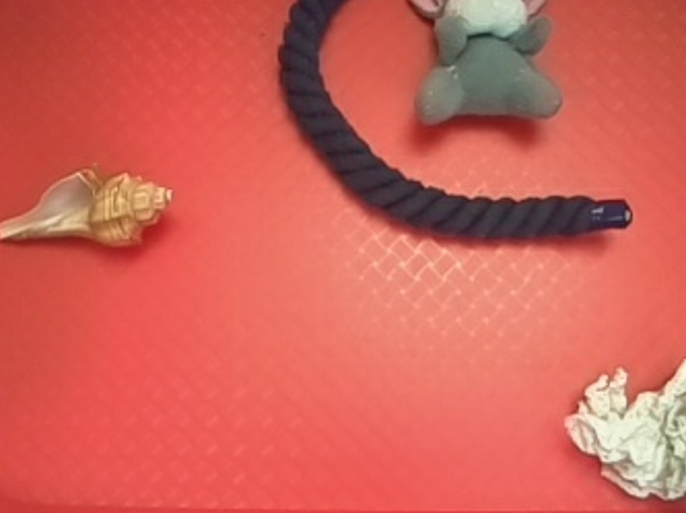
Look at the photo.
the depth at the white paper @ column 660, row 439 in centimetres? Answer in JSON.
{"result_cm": 24.9}
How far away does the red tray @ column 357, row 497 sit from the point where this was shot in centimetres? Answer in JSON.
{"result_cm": 26.7}
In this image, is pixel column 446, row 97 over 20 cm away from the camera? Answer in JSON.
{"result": true}
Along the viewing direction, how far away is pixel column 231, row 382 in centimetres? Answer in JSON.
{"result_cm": 28.2}
